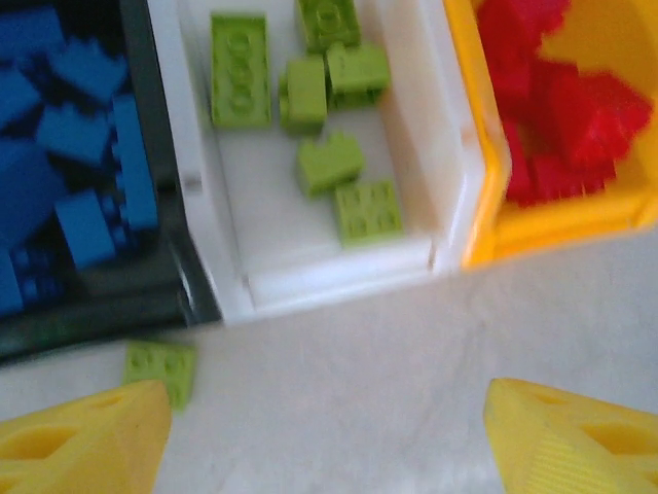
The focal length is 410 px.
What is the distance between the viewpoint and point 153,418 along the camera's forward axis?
0.281ft

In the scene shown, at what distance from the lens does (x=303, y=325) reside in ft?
0.750

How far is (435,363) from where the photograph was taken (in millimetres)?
235

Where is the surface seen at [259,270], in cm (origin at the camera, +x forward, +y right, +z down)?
(18.4, -2.9, 1.0)

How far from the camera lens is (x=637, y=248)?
0.842 feet

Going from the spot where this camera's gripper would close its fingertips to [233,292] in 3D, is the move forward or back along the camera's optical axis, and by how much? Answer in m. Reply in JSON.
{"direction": "forward", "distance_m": 0.088}

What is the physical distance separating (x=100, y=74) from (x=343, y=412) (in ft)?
0.710

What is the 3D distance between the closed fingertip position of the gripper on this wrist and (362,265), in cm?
10.5

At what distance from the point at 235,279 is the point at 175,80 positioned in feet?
0.273

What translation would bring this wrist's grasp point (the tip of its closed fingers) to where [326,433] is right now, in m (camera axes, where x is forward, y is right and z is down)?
(0.131, 0.001, 0.068)

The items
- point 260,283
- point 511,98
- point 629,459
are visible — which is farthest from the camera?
point 511,98

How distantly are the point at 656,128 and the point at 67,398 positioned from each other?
1.110 ft

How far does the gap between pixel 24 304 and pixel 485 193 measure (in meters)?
0.212

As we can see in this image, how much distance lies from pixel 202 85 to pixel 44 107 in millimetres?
75

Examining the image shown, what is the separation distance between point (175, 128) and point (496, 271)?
195 mm

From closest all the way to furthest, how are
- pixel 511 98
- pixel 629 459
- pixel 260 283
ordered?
pixel 629 459 < pixel 260 283 < pixel 511 98

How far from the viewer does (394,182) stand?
0.788 feet

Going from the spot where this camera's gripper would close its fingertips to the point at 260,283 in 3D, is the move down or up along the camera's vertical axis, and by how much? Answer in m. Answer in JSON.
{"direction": "up", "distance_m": 0.019}

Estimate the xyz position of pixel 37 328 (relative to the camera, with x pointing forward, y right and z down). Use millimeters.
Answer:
(175, -125, 35)

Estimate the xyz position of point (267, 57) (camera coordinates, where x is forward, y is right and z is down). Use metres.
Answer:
(0.224, -0.031, -0.106)

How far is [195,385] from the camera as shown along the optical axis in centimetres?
21.9

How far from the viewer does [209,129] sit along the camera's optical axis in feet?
0.639

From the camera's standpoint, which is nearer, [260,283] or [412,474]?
[260,283]

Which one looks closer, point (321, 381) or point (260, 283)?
point (260, 283)

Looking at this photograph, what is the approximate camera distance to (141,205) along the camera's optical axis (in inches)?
7.53

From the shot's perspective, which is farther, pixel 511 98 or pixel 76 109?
pixel 511 98

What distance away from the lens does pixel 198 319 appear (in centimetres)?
18.7
